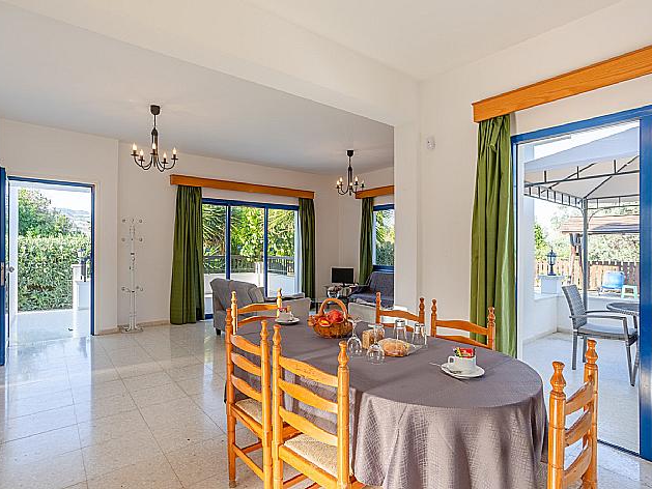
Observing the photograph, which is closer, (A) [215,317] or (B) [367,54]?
(B) [367,54]

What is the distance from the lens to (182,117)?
16.2ft

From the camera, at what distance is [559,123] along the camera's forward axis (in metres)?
2.87

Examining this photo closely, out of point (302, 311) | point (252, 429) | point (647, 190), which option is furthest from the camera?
point (302, 311)

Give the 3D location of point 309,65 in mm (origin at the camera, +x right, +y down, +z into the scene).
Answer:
(-119, -1294, 2876)

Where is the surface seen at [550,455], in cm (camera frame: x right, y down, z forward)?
(72, 67, 126)

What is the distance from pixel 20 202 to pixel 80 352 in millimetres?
3809

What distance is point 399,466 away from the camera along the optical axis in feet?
4.66

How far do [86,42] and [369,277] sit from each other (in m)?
6.18

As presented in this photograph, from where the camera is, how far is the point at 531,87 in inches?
114

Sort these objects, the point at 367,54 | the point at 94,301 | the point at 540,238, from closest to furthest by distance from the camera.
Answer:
1. the point at 367,54
2. the point at 540,238
3. the point at 94,301

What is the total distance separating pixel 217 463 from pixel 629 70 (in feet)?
11.5

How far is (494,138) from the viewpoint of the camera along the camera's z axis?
311 cm

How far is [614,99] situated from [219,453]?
3.47 m

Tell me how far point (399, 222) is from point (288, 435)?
7.94 feet

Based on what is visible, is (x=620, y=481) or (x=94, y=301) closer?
(x=620, y=481)

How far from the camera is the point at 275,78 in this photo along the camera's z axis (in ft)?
9.16

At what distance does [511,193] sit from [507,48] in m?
1.14

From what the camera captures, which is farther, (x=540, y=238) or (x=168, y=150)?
(x=168, y=150)

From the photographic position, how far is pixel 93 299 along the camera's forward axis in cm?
599

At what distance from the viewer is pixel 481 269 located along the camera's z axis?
314 centimetres

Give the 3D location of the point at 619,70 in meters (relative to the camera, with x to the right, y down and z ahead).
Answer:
(1.81, -1.07, 2.44)

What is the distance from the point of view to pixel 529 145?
322 cm
